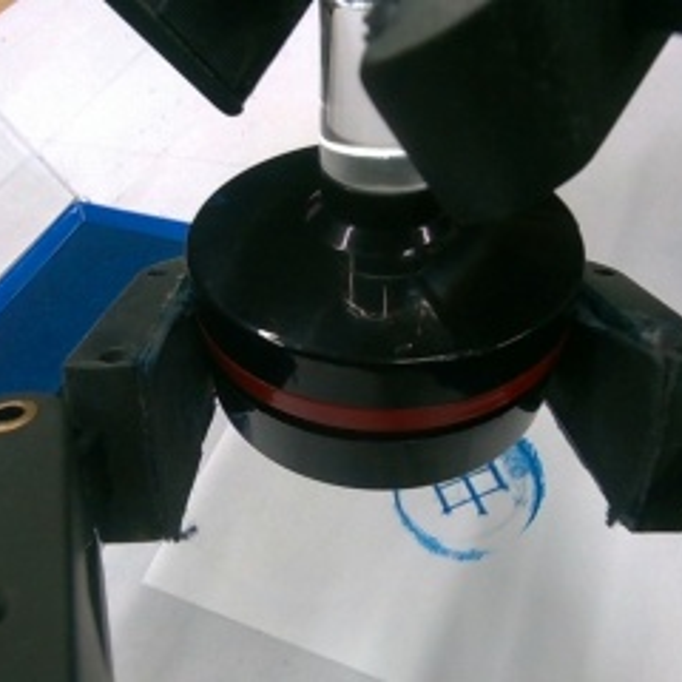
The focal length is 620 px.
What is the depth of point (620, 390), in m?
0.07
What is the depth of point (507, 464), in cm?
17.1
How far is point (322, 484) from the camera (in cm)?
17.6
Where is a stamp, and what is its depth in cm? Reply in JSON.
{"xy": [467, 515], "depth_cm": 16.4}
